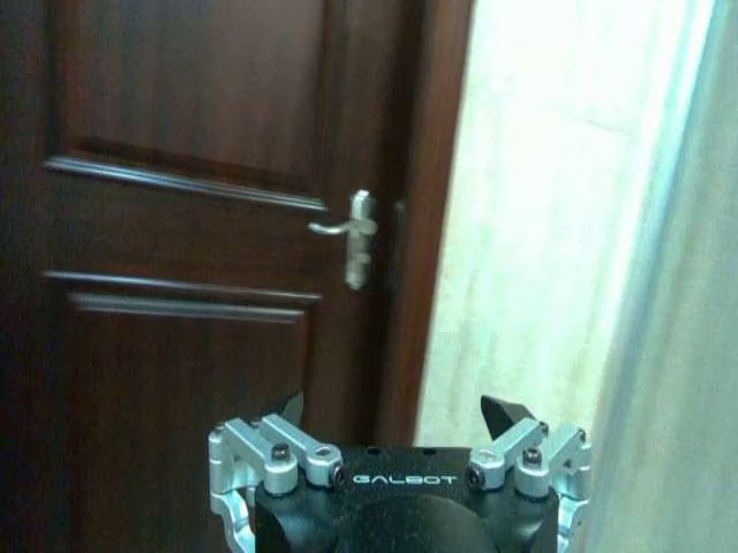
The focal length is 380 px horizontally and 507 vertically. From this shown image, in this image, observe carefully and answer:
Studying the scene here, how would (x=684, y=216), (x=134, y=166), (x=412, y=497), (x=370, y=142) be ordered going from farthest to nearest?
(x=684, y=216) → (x=370, y=142) → (x=134, y=166) → (x=412, y=497)

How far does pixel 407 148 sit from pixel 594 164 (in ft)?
1.397

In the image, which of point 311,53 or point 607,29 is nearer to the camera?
point 311,53

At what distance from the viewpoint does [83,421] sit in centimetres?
70.1

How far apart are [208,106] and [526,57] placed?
1.967 feet

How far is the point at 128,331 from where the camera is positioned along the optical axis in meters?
0.692

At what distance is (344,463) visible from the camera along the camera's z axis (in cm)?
15.1

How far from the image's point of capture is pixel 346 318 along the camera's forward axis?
31.83 inches

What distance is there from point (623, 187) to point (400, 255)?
538mm

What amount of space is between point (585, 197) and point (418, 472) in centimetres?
82.8

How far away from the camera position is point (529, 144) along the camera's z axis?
0.765 meters

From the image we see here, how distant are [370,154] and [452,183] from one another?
0.168 metres

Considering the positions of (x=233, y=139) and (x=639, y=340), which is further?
(x=639, y=340)

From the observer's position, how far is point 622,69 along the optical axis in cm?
79.5

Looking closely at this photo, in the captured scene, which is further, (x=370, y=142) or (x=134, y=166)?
(x=370, y=142)

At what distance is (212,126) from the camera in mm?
668

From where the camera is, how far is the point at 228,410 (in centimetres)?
78.1

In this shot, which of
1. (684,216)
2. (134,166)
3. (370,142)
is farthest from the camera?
(684,216)

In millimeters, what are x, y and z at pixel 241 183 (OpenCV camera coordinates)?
(-246, -136, 699)

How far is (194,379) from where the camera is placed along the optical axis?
2.459 feet

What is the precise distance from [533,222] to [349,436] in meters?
0.535

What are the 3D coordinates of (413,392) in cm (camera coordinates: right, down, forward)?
(7.6, 16.2, 73.9)

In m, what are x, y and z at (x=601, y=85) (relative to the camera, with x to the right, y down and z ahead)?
(0.474, -0.308, 0.788)
